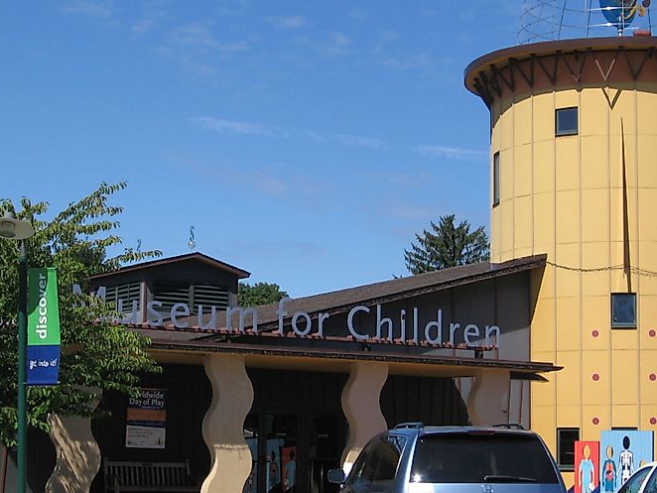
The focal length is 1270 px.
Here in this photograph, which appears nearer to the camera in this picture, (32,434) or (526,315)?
(32,434)

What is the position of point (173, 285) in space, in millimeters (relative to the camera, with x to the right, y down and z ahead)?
(-4027, 1003, 33064)

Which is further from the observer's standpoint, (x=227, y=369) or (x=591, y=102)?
(x=591, y=102)

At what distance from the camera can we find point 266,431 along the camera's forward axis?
101ft

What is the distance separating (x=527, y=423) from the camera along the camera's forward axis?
3325 centimetres

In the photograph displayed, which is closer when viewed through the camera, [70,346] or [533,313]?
[70,346]

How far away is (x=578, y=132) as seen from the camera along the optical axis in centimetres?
3314

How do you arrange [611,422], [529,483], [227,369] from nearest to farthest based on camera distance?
[529,483] < [227,369] < [611,422]

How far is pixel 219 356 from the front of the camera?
88.0ft

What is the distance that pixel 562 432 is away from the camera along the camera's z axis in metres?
32.9

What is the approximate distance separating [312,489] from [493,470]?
18.2 m

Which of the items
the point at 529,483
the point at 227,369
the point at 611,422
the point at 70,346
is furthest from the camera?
the point at 611,422

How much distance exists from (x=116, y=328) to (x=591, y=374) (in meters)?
15.2

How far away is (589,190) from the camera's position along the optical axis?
3289 centimetres

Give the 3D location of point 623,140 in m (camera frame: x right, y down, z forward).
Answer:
(7.66, -2.75, 32.65)

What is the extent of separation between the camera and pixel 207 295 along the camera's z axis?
33.3 meters

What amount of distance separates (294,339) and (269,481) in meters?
4.01

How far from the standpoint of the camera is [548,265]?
33.4m

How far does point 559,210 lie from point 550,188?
0.64 m

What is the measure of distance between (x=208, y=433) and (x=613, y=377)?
37.2 feet

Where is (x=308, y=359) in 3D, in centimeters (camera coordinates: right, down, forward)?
(-44, 247, 2779)

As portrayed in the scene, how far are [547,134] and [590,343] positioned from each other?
5.66 meters

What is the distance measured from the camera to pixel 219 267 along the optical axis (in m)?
33.3
